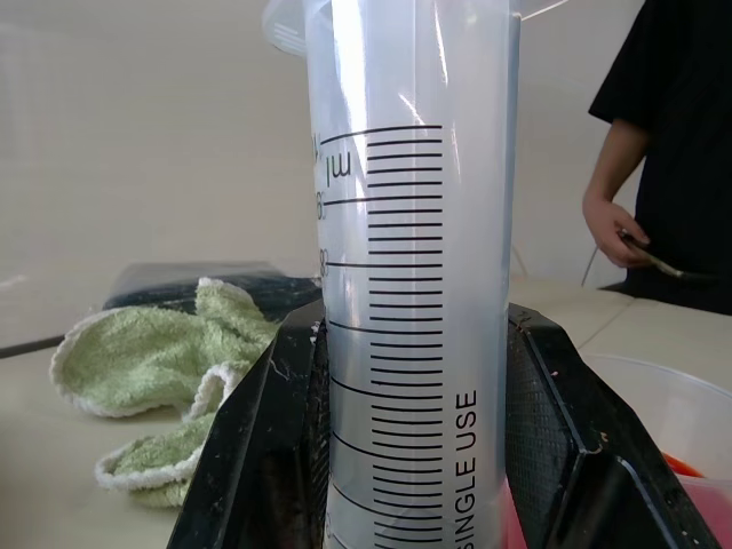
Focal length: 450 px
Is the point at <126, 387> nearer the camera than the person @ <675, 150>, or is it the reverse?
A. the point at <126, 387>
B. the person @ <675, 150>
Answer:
A.
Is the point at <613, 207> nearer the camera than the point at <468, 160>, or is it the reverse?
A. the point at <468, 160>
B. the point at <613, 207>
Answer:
A.
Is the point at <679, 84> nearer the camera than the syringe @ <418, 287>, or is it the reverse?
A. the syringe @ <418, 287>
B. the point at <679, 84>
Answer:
A.
